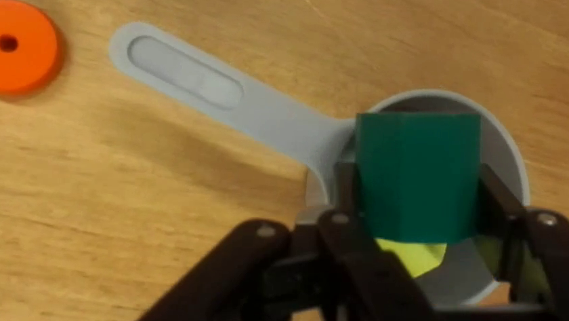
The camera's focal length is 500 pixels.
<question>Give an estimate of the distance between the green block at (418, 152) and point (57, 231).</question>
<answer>15.4 cm</answer>
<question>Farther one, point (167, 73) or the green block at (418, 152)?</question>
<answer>point (167, 73)</answer>
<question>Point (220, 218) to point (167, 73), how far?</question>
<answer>8.2 cm</answer>
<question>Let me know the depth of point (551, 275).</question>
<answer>9.4 cm</answer>
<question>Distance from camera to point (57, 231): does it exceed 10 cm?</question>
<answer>yes</answer>
